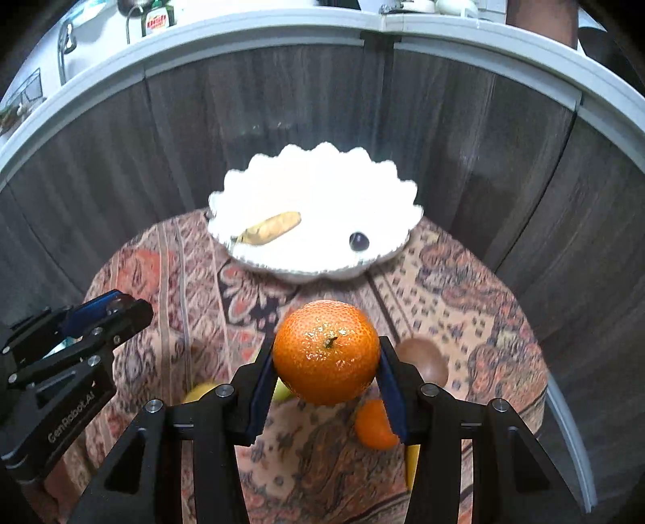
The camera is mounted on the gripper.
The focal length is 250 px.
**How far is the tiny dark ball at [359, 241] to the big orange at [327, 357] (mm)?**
About 237 mm.

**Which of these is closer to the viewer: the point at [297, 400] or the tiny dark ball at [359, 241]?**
The point at [297, 400].

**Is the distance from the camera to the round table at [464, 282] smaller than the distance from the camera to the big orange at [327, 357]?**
No.

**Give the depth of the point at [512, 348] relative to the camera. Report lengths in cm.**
About 23.5 cm.

